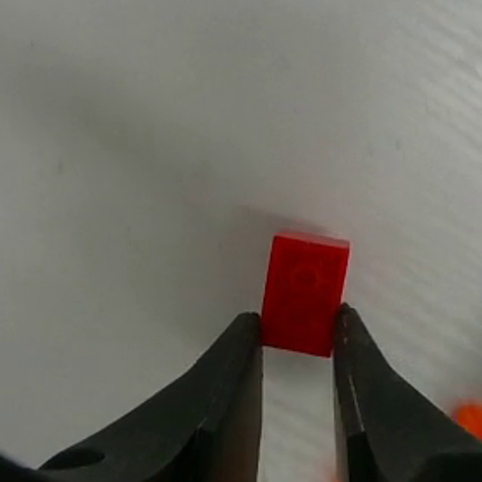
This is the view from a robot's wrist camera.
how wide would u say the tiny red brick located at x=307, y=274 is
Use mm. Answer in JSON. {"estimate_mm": 16}
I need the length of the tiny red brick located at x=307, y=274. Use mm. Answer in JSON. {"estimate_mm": 25}
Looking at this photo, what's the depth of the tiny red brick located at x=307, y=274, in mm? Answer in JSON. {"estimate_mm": 147}
